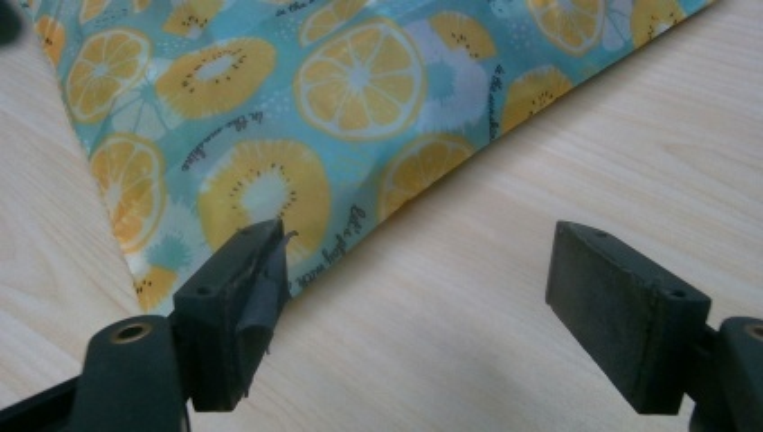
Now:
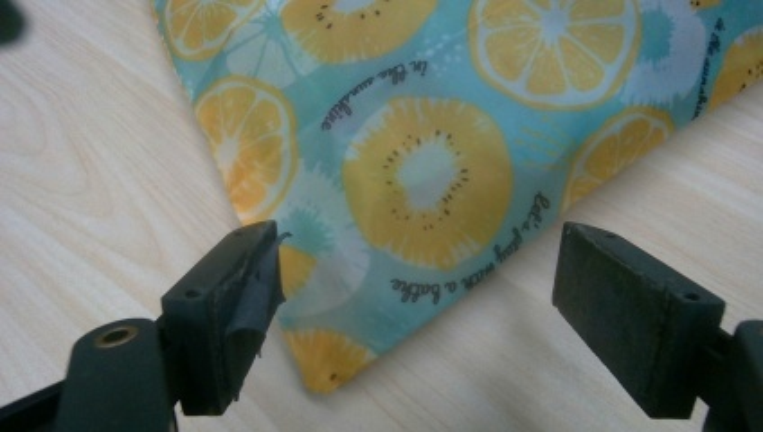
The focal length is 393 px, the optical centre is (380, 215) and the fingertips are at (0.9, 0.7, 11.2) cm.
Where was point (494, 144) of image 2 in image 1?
[316, 170]
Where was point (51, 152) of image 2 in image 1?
out of view
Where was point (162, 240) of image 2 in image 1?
[61, 274]
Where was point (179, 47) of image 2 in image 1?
[76, 113]
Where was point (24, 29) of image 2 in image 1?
out of view
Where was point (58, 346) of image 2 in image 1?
out of view
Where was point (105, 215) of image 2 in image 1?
[8, 257]
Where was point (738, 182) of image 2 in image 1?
[543, 187]
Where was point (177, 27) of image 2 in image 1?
[75, 97]
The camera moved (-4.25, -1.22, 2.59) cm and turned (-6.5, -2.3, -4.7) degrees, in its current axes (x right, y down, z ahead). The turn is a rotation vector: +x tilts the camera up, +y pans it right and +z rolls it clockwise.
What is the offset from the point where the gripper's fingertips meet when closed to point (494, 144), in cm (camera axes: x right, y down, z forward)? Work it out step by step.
In image 1: (316, 170)
Lens distortion: small
Without the rotation = (316, 170) rotated by (6.5, 2.3, 4.7) degrees = (337, 120)
Shift in x = 337 − 494 = -157 px
Pixels from centre = 337 − 380 = -43 px
Depth = (focal length × move right − pixels from centre × move ahead) ÷ shift = (393 × (-4.25) − (-43) × 2.59) ÷ (-157) = (-1670.25 − (-111.37)) ÷ (-157) = -1558.88 ÷ (-157) = 9.9 cm
Right of the camera = (x − centre x) × depth ÷ focal length = (494 − 380) × 9.9 ÷ 393 = 2.9 cm
Down from the camera = (y − centre y) × depth ÷ focal length = (144 − 215) × 9.9 ÷ 393 = -1.8 cm
From the fingertips = (right, down, depth) − fingertips = (2.9, -1.8, 9.9) − (0.9, 0.7, 11.2) = (2.0, -2.5, -1.3) cm
Between the fingers? no
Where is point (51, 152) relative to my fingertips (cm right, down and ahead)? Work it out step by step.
In image 1: out of view, so can't triangulate
Estimated depth ≈ 15.1 cm
Right of the camera ≈ -12.8 cm
Down from the camera ≈ -2.5 cm
From the fingertips = (right, down, depth) − fingertips = (-12.8, -2.5, 15.1) − (0.9, 0.7, 11.2) = (-13.7, -3.2, 3.9) cm
Between the fingers? no
